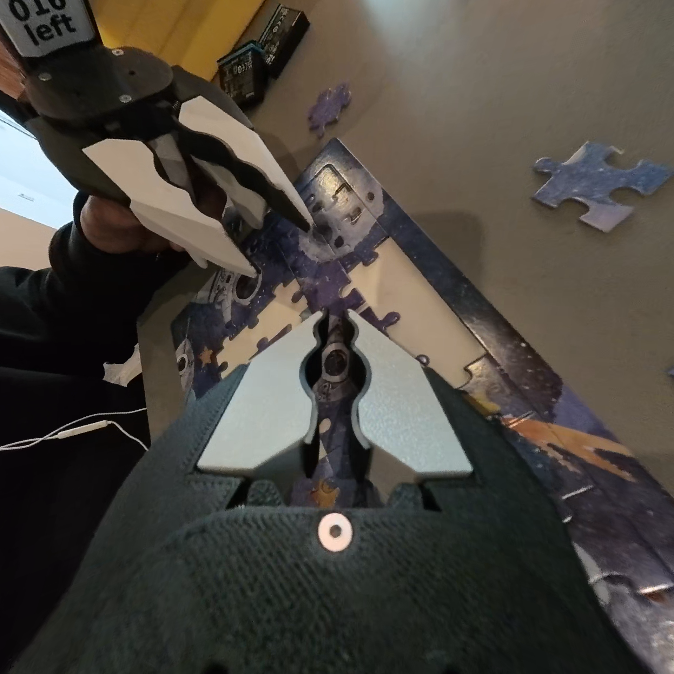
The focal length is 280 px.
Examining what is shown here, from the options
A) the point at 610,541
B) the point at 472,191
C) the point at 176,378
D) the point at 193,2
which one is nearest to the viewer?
the point at 610,541

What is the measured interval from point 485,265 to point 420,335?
4.2 centimetres

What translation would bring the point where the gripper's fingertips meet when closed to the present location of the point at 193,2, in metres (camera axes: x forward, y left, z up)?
(0.125, 0.141, 0.314)

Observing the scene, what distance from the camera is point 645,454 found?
89mm

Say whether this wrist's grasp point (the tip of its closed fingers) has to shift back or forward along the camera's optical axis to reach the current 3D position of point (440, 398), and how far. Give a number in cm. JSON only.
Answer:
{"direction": "back", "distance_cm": 7.0}

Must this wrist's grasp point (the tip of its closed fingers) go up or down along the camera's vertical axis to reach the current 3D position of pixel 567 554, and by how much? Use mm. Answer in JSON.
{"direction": "down", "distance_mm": 53}

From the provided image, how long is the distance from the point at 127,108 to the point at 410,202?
156 millimetres

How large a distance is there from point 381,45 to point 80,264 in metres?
0.29

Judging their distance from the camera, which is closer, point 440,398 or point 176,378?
point 440,398

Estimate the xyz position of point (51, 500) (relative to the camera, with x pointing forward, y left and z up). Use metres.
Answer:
(0.230, 0.232, -0.133)

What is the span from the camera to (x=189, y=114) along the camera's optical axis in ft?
0.51

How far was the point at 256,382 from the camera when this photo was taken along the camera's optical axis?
0.09 meters

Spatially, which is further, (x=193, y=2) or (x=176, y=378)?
(x=193, y=2)

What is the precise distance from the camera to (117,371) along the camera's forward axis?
39.8cm

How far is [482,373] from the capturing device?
0.12 metres

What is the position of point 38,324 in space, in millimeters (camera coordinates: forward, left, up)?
(311, 328, 14)

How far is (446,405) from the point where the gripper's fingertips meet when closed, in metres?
0.09

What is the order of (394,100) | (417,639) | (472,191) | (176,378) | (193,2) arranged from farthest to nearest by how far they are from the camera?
(193,2) > (176,378) > (394,100) > (472,191) > (417,639)

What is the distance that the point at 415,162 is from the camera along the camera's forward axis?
0.520ft

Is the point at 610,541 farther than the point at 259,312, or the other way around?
the point at 259,312

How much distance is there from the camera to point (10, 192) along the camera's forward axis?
2.86m

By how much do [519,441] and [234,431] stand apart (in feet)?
0.34

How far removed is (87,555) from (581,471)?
0.444 ft

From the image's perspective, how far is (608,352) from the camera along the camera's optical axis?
9.9 cm

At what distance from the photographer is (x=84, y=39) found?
15.4 centimetres

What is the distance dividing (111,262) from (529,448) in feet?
1.03

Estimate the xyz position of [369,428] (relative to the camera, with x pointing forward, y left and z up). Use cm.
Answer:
(7.4, -0.8, -2.4)
